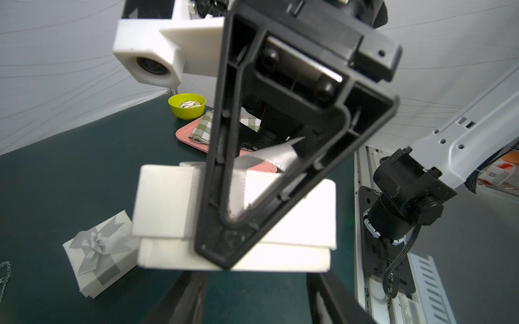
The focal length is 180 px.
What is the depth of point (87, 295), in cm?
21.4
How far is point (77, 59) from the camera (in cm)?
46.6
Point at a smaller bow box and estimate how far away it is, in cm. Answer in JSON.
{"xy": [101, 250], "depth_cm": 23.4}
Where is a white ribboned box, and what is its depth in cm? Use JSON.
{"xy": [116, 263], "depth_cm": 22.9}
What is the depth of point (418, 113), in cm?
50.2
